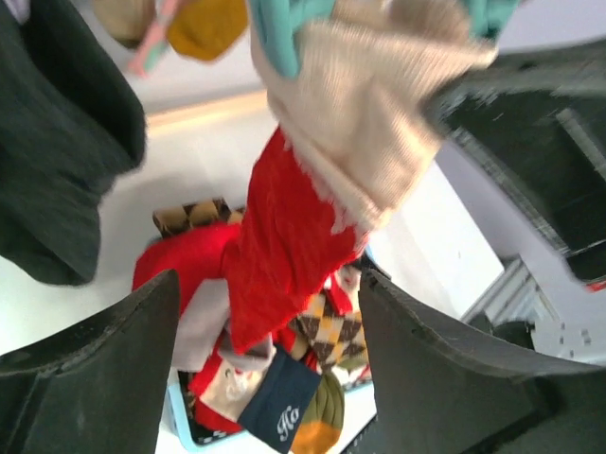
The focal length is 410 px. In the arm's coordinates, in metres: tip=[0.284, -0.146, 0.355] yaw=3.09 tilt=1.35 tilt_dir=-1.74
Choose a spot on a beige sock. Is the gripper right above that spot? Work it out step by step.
Beige sock: at (382, 56)
Spot straight below the gripper: (122, 370)
Error right in the picture ~ -0.003 m
Error up in the picture ~ 0.038 m
Picture right, in the arm's axes = (cos(yaw), sin(yaw)) = (cos(3.09), sin(3.09)) = (-0.999, 0.052)
Picture up, in the arm's axes = (-sin(yaw), cos(yaw)) = (-0.052, -0.999)
Move = error right * picture right + error up * picture up = -0.003 * (-0.999, 0.052) + 0.038 * (-0.052, -0.999) = (0.001, -0.038) m
New position = tip + move = (0.284, -0.146) + (0.001, -0.038) = (0.285, -0.184) m
Length of the move = sqrt(0.001**2 + (-0.038)**2) = 0.038 m
Lined up (within 0.02 m)? 0.038 >= 0.02, so no
